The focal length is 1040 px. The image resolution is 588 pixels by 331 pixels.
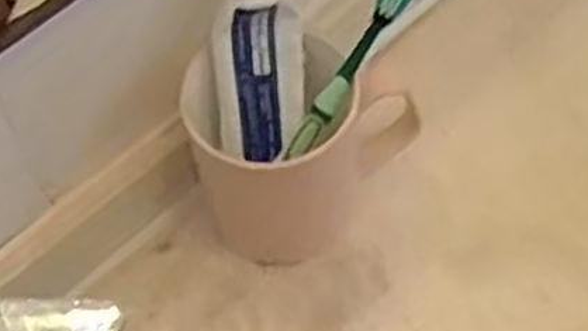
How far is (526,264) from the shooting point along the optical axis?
0.565 m

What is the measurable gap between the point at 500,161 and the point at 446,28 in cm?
9.2

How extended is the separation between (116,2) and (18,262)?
13.8cm

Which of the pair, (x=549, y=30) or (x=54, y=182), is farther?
(x=549, y=30)

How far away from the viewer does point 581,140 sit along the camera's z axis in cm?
60.0

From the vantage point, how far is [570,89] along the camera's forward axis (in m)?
0.614

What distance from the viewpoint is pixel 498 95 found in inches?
24.21

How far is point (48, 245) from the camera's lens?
0.531m

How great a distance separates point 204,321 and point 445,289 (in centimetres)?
13.0

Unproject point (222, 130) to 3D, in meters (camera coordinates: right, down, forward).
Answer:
(-0.036, -0.018, 0.532)

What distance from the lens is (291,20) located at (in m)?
0.509

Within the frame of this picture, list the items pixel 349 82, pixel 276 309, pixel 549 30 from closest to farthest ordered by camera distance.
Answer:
pixel 349 82, pixel 276 309, pixel 549 30

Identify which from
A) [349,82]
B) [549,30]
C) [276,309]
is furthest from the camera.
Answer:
[549,30]

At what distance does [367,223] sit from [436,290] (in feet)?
0.179

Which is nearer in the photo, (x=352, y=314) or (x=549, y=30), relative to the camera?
(x=352, y=314)

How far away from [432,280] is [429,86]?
4.85 inches

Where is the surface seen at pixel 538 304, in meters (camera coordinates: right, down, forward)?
(0.130, 0.074, 0.551)

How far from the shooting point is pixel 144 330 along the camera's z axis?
546 mm

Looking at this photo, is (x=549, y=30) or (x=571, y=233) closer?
(x=571, y=233)

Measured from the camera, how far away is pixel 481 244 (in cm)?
57.4

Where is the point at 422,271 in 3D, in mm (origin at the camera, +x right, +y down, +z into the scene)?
(70, 57, 562)

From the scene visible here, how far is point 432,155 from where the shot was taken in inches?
23.59

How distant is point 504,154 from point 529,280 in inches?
3.15
